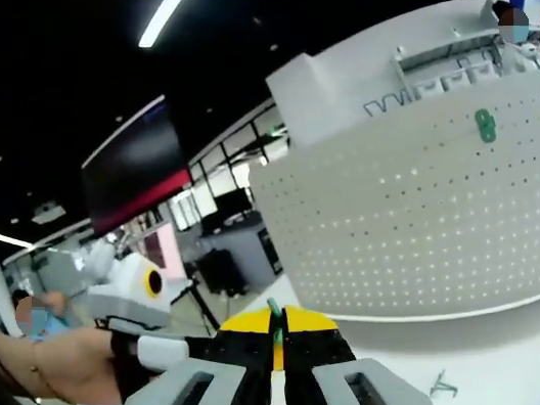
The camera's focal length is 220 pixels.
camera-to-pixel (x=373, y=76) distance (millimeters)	2140
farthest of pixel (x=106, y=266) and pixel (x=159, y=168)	pixel (x=159, y=168)
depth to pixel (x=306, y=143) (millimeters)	2769
